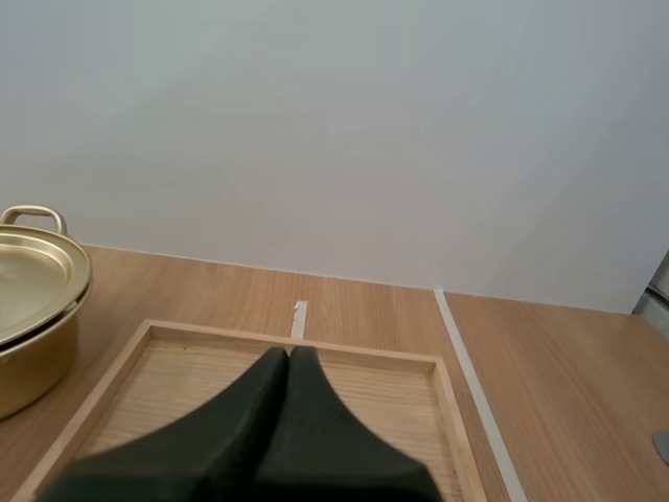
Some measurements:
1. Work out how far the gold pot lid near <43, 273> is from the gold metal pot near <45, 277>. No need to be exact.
6 millimetres
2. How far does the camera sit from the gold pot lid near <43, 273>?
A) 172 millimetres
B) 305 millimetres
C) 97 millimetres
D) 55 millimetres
B)
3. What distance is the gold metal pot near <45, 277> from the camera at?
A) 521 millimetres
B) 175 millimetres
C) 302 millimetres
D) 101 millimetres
C)
